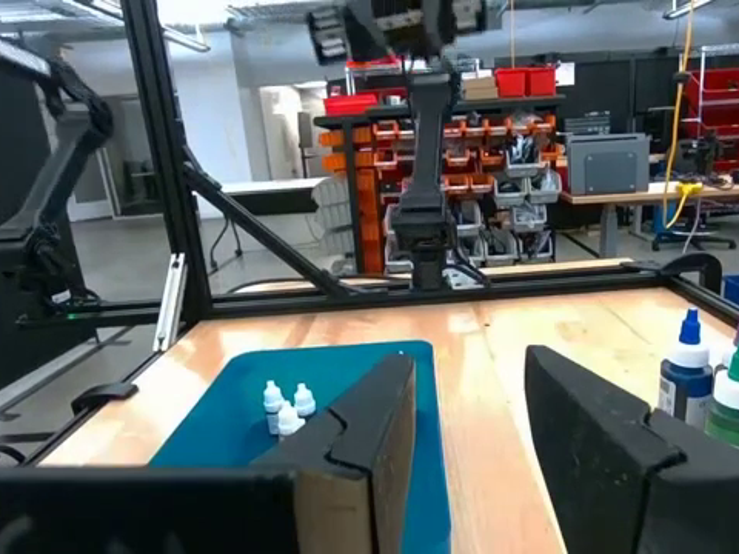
Question: Can you tell me how I should move the hand, sideways, vertically and forward or back, to get to the white cap at (302, 397)?
Answer: 12.3 centimetres to the left, 20.0 centimetres down, 28.1 centimetres forward

Question: For the fingertips to meet the bottle at (736, 425), what sideways, vertical and forward/back shift is required?
Answer: 17.7 centimetres to the right, 13.0 centimetres down, 14.9 centimetres forward

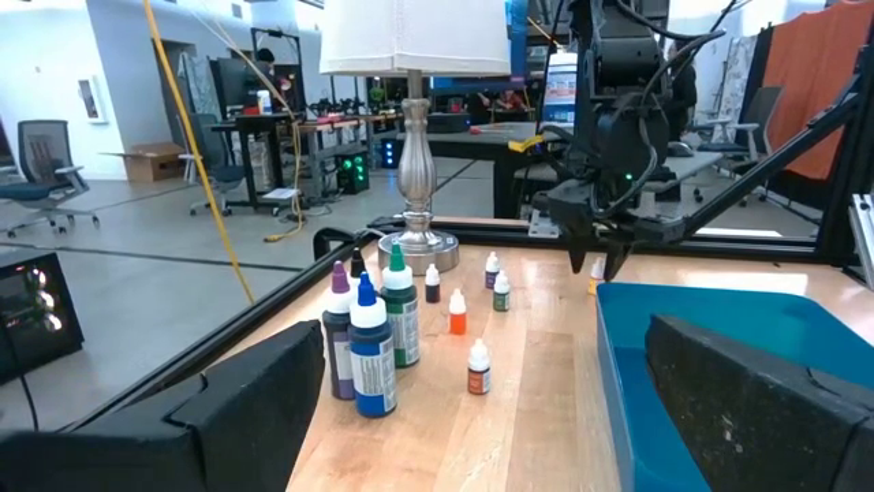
Question: Can you tell me how I should move the hand, sideways, vertically and forward or back, to get to the lamp?
Answer: 6.6 centimetres to the left, 10.7 centimetres up, 42.2 centimetres forward

